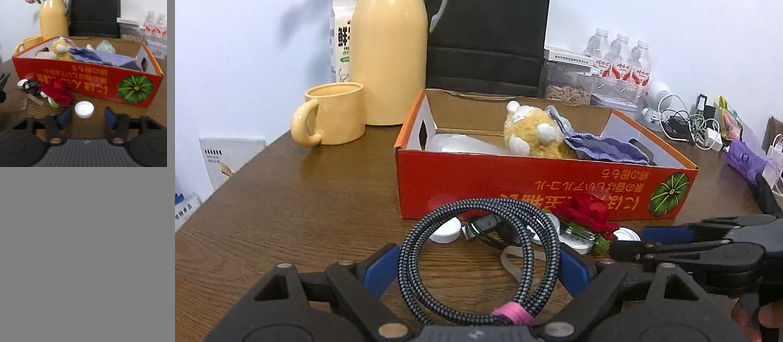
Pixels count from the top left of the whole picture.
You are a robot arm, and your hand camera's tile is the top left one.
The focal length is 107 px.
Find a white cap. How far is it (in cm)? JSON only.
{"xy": [84, 109], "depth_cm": 16.3}
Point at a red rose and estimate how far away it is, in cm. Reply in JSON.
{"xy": [58, 91], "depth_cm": 15.9}
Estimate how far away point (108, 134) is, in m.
0.137
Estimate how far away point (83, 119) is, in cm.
16.0
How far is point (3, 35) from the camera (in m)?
0.961
